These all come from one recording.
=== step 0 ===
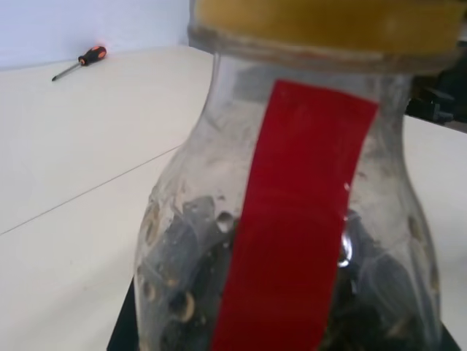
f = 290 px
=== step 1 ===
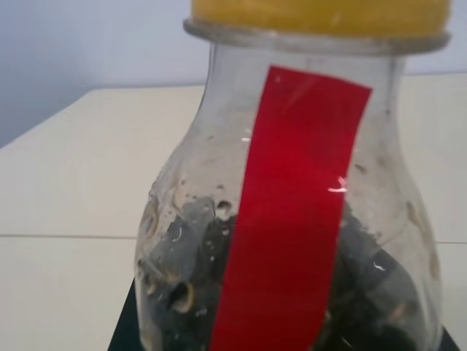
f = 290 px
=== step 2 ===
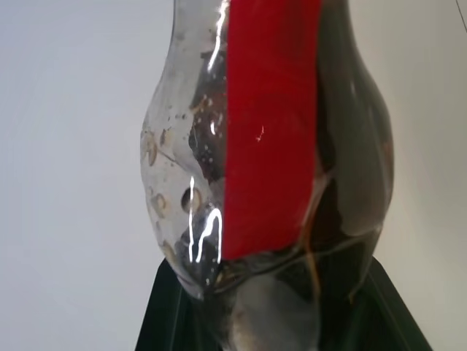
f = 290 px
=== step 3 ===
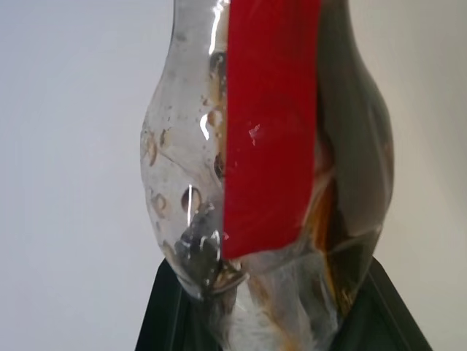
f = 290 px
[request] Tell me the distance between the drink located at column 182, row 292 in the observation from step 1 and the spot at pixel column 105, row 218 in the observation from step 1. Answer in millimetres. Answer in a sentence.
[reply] As the crow flies, the drink located at column 182, row 292 in the observation from step 1 to the spot at pixel column 105, row 218 in the observation from step 1 is 188 mm.
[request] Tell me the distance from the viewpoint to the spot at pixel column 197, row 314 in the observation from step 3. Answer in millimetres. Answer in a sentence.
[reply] The spot at pixel column 197, row 314 in the observation from step 3 sits 65 mm from the camera.
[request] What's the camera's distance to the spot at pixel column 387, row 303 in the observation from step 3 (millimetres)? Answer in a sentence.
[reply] From the lens, the spot at pixel column 387, row 303 in the observation from step 3 is about 66 mm away.
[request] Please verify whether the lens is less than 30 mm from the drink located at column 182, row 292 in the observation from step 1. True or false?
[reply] false
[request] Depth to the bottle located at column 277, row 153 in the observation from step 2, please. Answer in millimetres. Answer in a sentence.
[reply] Looking through the camera, the bottle located at column 277, row 153 in the observation from step 2 is about 53 mm away.
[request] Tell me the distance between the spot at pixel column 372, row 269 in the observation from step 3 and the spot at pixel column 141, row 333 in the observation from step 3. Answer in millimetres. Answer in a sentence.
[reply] A string stretched from the spot at pixel column 372, row 269 in the observation from step 3 to the spot at pixel column 141, row 333 in the observation from step 3 would measure 58 mm.
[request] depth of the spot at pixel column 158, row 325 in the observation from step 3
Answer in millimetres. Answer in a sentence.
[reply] The distance between the camera and the spot at pixel column 158, row 325 in the observation from step 3 comes out to 61 mm.
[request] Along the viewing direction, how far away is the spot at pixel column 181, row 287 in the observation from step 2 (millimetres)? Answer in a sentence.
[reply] The spot at pixel column 181, row 287 in the observation from step 2 sits 65 mm from the camera.
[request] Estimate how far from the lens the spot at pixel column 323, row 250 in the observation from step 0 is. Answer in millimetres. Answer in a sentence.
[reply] The camera sees the spot at pixel column 323, row 250 in the observation from step 0 at a depth of 110 mm.
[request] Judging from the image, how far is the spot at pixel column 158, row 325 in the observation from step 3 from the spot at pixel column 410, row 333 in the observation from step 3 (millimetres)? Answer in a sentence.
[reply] The Euclidean distance from the spot at pixel column 158, row 325 in the observation from step 3 to the spot at pixel column 410, row 333 in the observation from step 3 measures 54 mm.
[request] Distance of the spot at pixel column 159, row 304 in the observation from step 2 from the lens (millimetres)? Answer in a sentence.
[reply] Looking through the camera, the spot at pixel column 159, row 304 in the observation from step 2 is about 63 mm away.
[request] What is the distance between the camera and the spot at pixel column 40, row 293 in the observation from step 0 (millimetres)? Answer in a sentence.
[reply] In camera coordinates, the spot at pixel column 40, row 293 in the observation from step 0 has a depth of 202 mm.
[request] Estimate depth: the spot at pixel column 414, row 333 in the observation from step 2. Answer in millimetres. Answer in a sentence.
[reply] Looking through the camera, the spot at pixel column 414, row 333 in the observation from step 2 is about 60 mm away.
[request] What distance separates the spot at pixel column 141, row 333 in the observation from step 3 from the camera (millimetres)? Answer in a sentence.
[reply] From the lens, the spot at pixel column 141, row 333 in the observation from step 3 is about 60 mm away.
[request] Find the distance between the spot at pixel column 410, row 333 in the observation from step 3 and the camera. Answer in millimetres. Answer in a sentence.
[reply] The spot at pixel column 410, row 333 in the observation from step 3 sits 62 mm from the camera.
